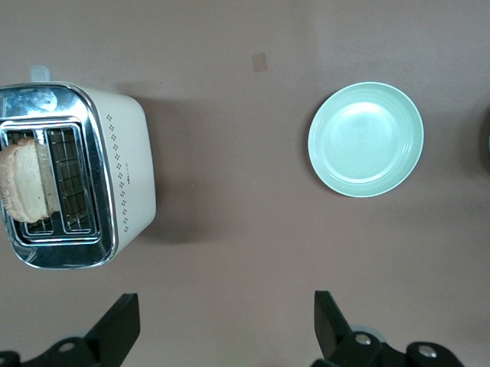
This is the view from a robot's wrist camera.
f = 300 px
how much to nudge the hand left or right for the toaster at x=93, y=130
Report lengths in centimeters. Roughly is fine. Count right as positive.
-18
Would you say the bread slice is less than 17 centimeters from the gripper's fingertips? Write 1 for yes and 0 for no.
0
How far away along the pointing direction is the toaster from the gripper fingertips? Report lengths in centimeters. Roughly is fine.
21
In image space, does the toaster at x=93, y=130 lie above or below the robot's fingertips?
above
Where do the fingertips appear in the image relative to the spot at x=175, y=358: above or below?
above
